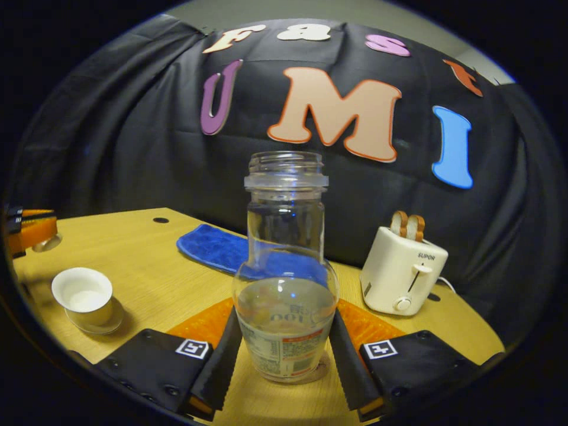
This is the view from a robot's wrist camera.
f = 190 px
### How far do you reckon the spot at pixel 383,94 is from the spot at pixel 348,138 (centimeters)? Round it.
~22 centimeters

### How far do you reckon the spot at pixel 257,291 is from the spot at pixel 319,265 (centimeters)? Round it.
~3 centimeters

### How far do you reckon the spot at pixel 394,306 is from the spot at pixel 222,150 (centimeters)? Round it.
~67 centimeters

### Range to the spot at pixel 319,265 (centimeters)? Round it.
~9 centimeters

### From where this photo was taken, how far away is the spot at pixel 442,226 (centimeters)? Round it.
~41 centimeters

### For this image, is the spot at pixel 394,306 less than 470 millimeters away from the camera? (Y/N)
Y

